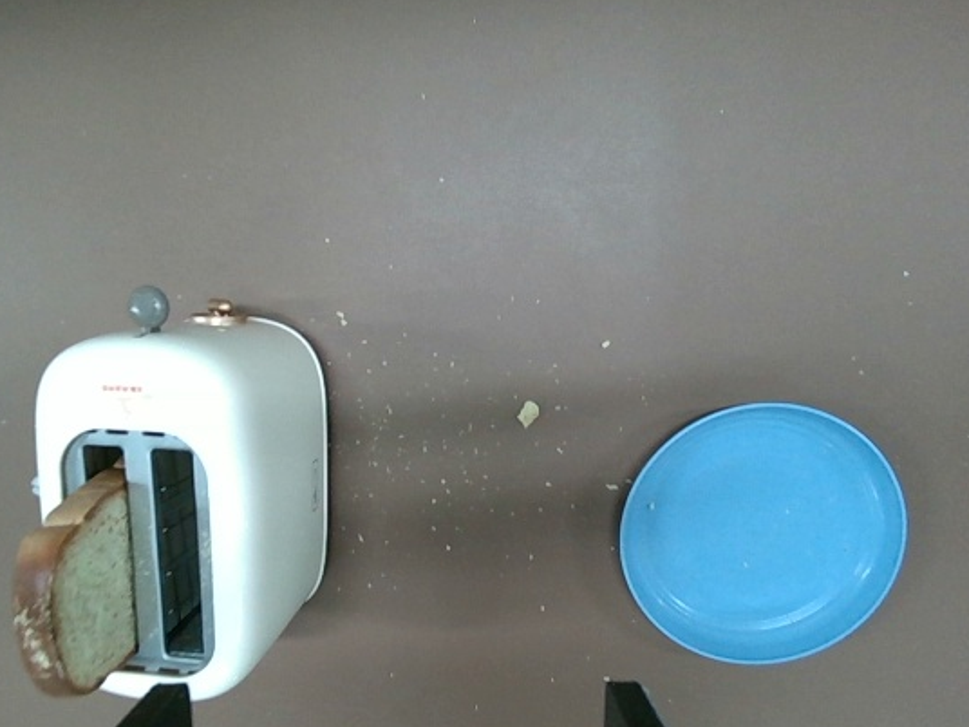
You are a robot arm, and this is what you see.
Should the robot move its gripper left or right to get away from the blue plate at <762, 528>?
1: right
2: left
2
In the photo, does the white toaster need to be moved right or left to come in line with the stationary gripper?
1: right
2: left
1
For moving the white toaster to the bread slice, state the direction in the image: up or down.
1: up
2: down
2
Down or up in the picture: which way must the blue plate at <762, 528> go to end up at the white toaster?
1: down
2: up
2
Which way do we move the bread slice to line it up with the gripper, right or left in the photo?
1: right
2: left
1
do the fingertips undershoot the blue plate at <762, 528> when the gripper goes 20 cm forward?
1: Yes
2: No
1
Would a 50 cm forward shift leave the gripper's fingertips short of the bread slice?
1: No
2: Yes
1
